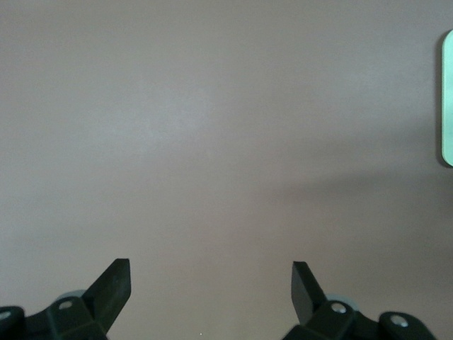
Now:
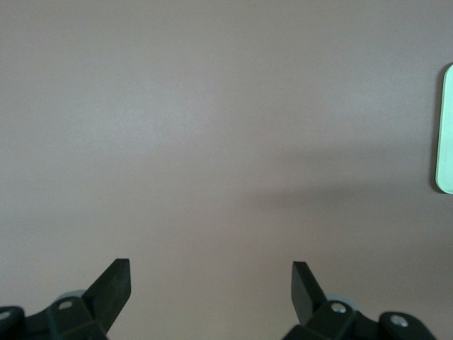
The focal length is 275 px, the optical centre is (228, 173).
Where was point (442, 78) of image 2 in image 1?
[441, 48]
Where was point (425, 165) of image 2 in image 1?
[430, 140]
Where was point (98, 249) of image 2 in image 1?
[109, 249]
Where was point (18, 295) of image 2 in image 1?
[38, 298]
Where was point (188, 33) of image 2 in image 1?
[176, 30]
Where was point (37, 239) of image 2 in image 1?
[50, 244]
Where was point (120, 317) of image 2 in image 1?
[135, 314]
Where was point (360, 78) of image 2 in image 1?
[353, 56]
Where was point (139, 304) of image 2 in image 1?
[152, 300]
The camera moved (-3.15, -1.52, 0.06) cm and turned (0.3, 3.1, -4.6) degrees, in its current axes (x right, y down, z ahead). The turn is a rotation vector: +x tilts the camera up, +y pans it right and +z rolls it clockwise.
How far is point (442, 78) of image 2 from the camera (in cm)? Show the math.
Match in image 1: (441, 48)
Lens distortion: small
With the camera's turn undone = (441, 48) rotated by (-0.3, -3.1, 4.6) degrees = (426, 71)
Parallax in x = 426 - 442 = -16 px
Pixels from centre = 426 - 228 = 198 px
Depth = (focal length · move right - pixels from centre · move ahead) / parallax = (275 · (-3.15) - 198 · 0.06) / (-16) = (-866.25 - 11.88) / (-16) = -878.13 / (-16) = 54.9 cm
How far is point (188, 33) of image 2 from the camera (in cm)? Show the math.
Match in image 1: (176, 30)
Lens distortion: small
With the camera's turn undone = (176, 30) rotated by (-0.3, -3.1, 4.6) degrees = (172, 26)
Parallax in x = 172 - 188 = -16 px
Pixels from centre = 172 - 228 = -56 px
Depth = (focal length · move right - pixels from centre · move ahead) / parallax = (275 · (-3.15) - (-56) · 0.06) / (-16) = (-866.25 - (-3.36)) / (-16) = -862.89 / (-16) = 53.9 cm
